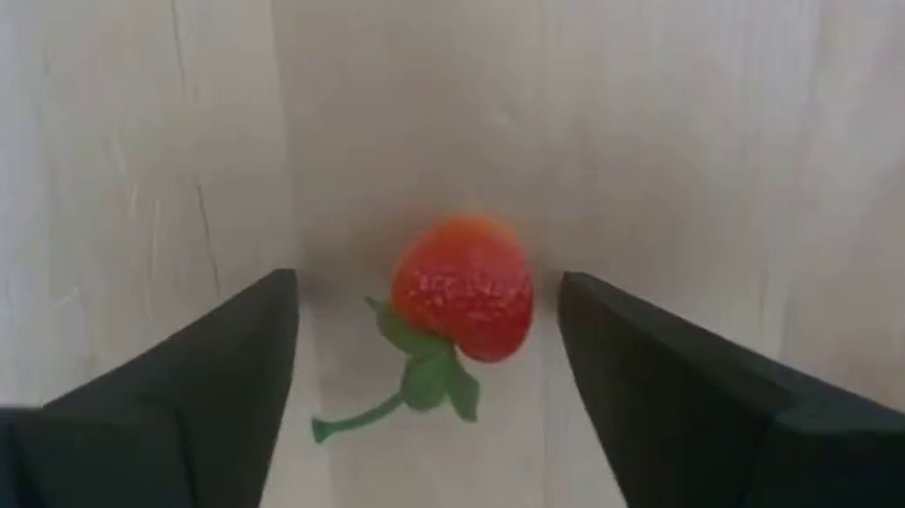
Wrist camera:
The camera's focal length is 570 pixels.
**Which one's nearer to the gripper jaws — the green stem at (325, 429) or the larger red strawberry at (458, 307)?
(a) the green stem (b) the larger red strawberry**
(b) the larger red strawberry

